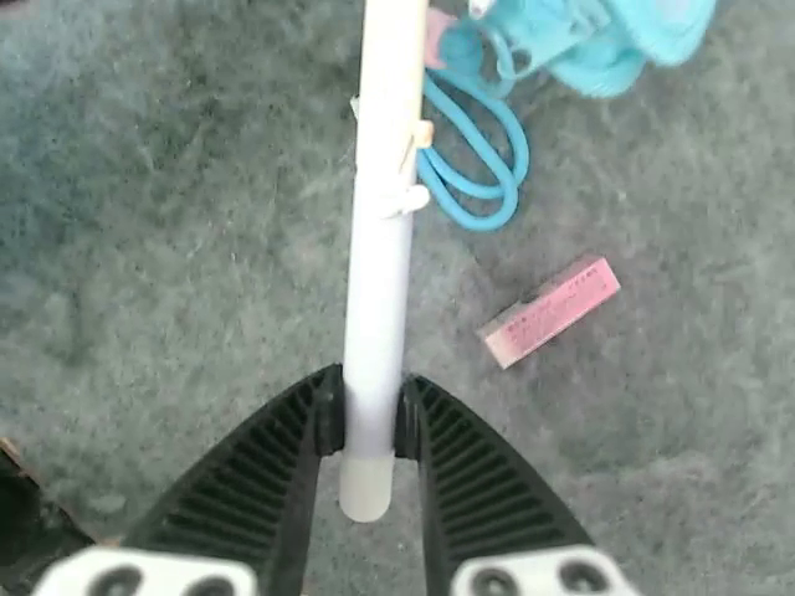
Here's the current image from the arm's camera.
**Distance of the white pen near (384, 186) relative to the pink eraser near (549, 312) in cm?**
Roughly 13.3 centimetres.

**Looking at the picture, what's the actual width of the pink eraser in cm?**
Roughly 1.9 centimetres.

**Please tell me how long the pink eraser is. I need it in cm.**
Roughly 5.9 centimetres.

